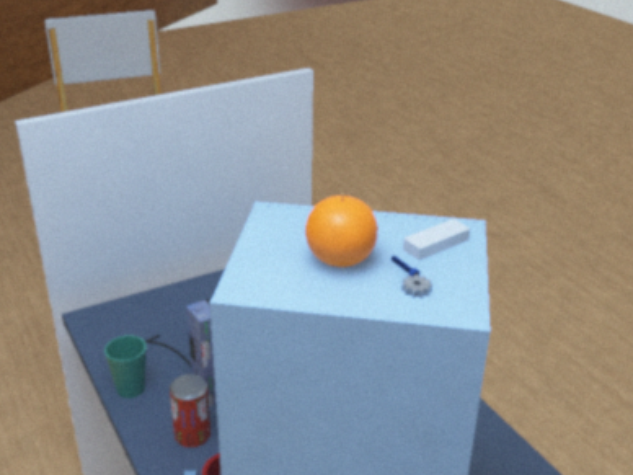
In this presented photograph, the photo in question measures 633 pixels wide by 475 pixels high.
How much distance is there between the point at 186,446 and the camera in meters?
1.465

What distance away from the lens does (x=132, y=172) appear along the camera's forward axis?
1.800m

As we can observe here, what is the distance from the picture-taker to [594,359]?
2.776 metres

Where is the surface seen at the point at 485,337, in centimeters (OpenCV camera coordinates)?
(17.5, 10.4, 86.4)

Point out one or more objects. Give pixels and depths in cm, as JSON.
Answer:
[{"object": "cup", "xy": [128, 371], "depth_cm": 153.6}, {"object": "block", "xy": [436, 239], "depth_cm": 98.5}, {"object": "can", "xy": [190, 410], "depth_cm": 142.0}]

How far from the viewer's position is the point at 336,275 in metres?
0.946

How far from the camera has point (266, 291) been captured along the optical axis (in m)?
0.916

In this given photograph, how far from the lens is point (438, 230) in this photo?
100.2cm

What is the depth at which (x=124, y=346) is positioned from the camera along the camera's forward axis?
5.216 feet

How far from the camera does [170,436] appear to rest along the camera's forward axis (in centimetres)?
149.4
